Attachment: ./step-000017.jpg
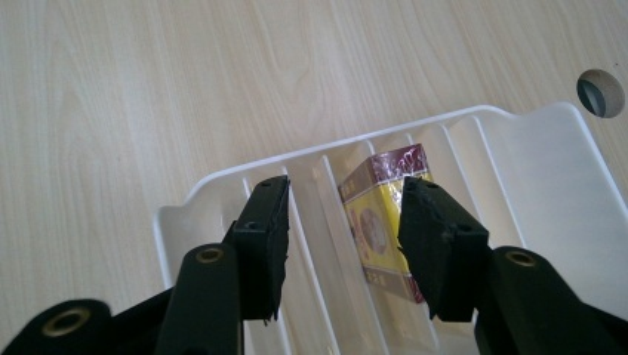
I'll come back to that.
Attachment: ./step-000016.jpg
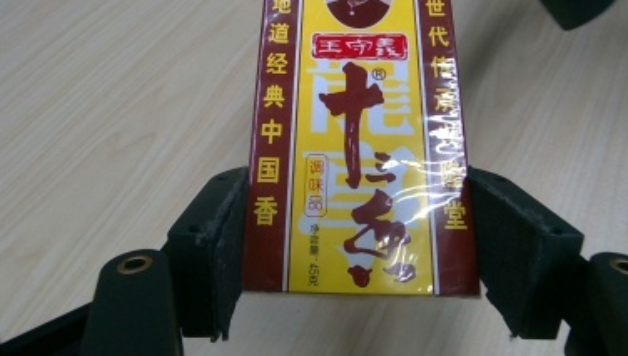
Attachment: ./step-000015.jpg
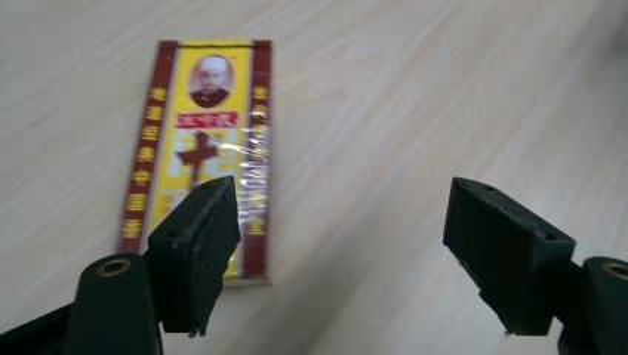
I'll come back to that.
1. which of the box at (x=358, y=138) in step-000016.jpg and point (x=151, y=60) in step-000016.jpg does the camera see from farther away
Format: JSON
{"result": "point (x=151, y=60) in step-000016.jpg"}
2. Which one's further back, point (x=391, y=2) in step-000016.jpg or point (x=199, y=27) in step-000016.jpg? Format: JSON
{"result": "point (x=199, y=27) in step-000016.jpg"}
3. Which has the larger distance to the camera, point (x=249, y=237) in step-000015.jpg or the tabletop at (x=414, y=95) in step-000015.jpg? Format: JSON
{"result": "tabletop at (x=414, y=95) in step-000015.jpg"}
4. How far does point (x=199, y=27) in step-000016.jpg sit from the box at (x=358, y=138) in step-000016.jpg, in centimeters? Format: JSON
{"result_cm": 21.1}
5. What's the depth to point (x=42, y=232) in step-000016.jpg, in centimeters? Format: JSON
{"result_cm": 19.1}
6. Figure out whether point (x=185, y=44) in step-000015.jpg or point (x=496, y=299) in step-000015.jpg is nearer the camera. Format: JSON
{"result": "point (x=496, y=299) in step-000015.jpg"}
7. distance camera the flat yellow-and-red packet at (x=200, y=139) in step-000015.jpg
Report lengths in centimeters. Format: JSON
{"result_cm": 14.2}
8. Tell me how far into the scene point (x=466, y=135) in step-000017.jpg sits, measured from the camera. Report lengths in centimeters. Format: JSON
{"result_cm": 24.5}
